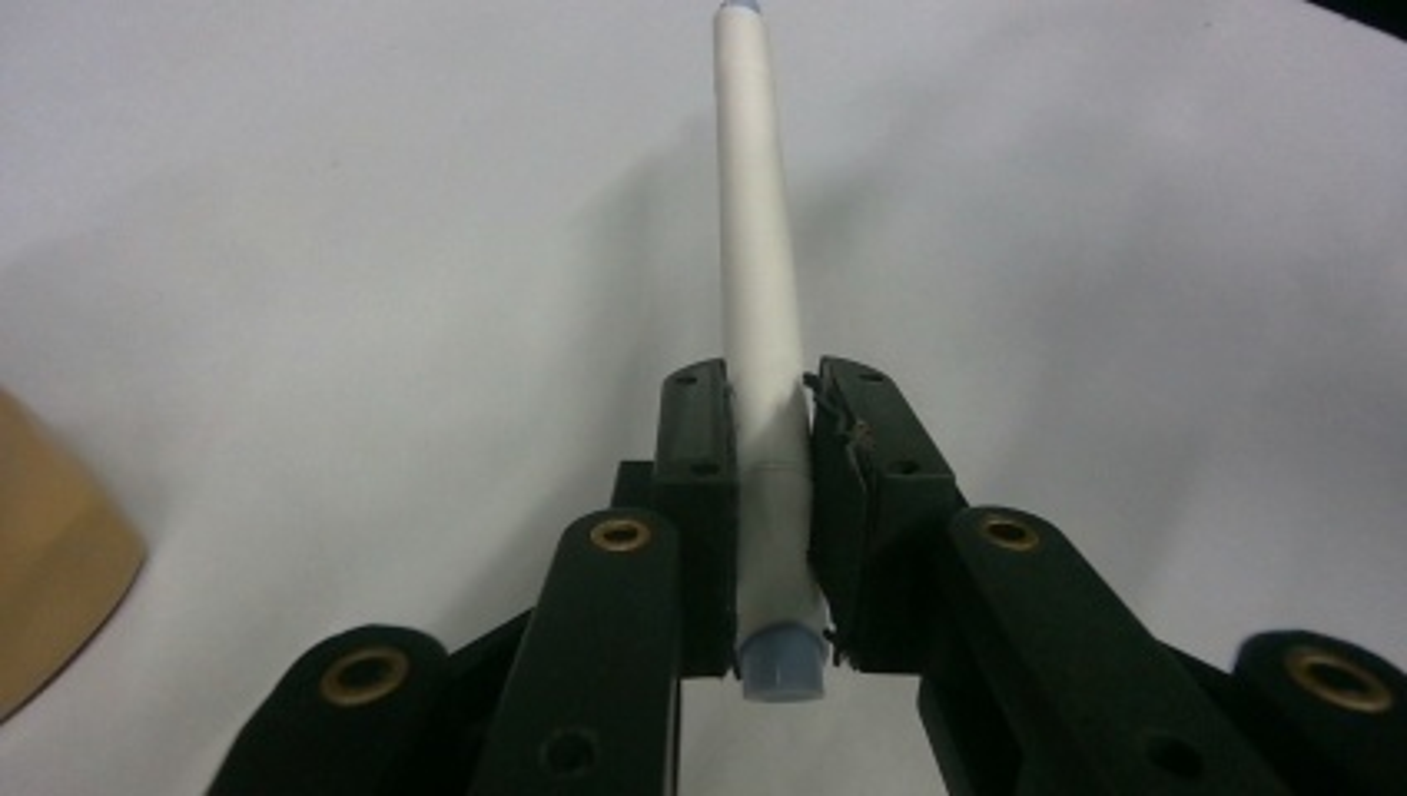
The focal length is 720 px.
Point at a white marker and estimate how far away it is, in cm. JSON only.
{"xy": [778, 595], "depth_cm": 8.2}
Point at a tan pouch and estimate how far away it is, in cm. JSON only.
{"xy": [71, 545], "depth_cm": 12.4}
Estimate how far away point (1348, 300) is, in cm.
20.8
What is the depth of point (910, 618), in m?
0.076
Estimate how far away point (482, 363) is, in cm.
17.5
